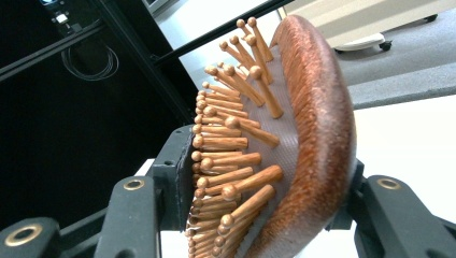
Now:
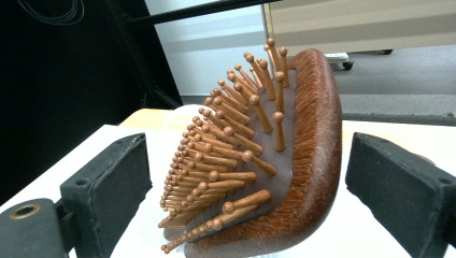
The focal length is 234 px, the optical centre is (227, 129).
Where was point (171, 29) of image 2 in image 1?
[195, 57]
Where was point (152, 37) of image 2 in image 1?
[179, 69]
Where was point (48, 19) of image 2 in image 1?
[92, 77]
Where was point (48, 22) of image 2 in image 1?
[92, 79]
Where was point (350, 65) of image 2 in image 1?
[387, 44]
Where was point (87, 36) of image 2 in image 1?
[124, 82]
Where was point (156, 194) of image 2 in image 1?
hidden
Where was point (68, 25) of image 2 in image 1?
[107, 77]
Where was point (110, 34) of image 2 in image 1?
[143, 76]
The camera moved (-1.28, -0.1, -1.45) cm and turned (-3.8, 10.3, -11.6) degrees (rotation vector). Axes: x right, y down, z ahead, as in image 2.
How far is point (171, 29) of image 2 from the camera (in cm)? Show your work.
In image 1: (195, 57)
Lens distortion: small
Without the rotation = (195, 57) rotated by (3.8, -10.3, 11.6) degrees = (168, 27)
Shift in x = 168 - 171 = -3 px, too small to triangulate
Depth by eye: about 145.3 cm
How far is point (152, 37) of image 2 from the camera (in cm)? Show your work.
In image 1: (179, 69)
Lens distortion: small
Without the rotation = (179, 69) rotated by (3.8, -10.3, 11.6) degrees = (148, 35)
Shift in x = 148 - 152 = -4 px, too small to triangulate
Depth by eye: about 130.4 cm
